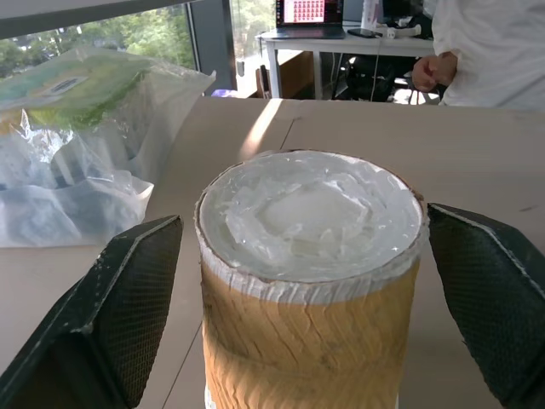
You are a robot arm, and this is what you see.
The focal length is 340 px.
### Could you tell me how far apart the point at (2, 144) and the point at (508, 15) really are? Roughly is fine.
Roughly 109 centimetres.

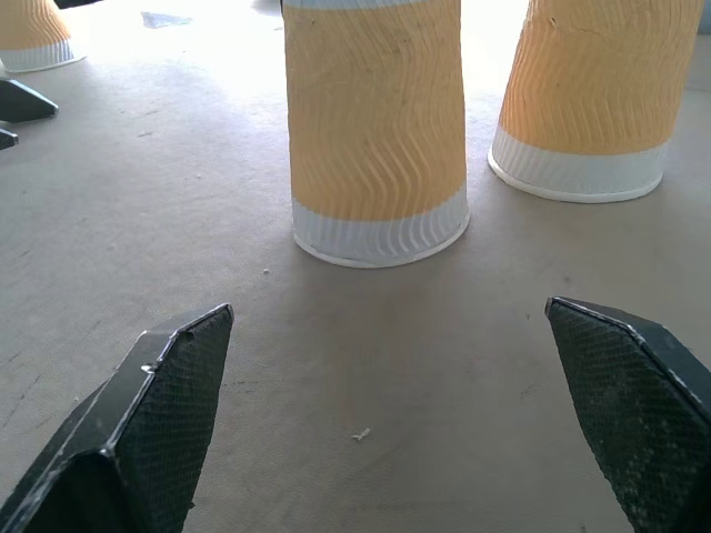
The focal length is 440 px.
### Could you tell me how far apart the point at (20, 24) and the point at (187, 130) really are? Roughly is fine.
Roughly 25 centimetres.

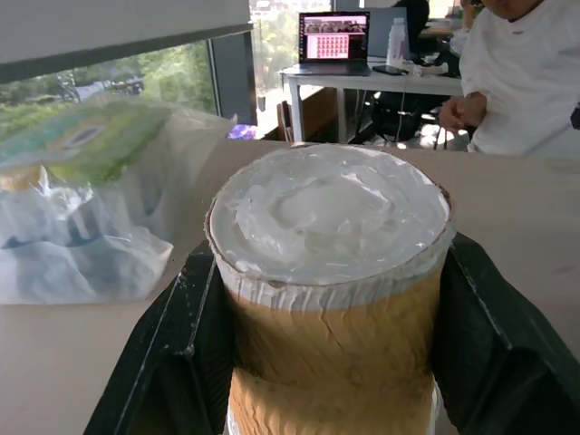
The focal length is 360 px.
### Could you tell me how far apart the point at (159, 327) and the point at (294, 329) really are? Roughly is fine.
Roughly 2 centimetres.

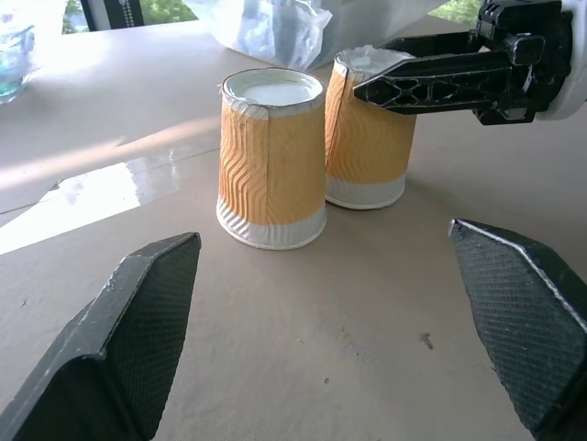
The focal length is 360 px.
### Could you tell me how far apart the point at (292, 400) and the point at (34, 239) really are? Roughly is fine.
Roughly 19 centimetres.

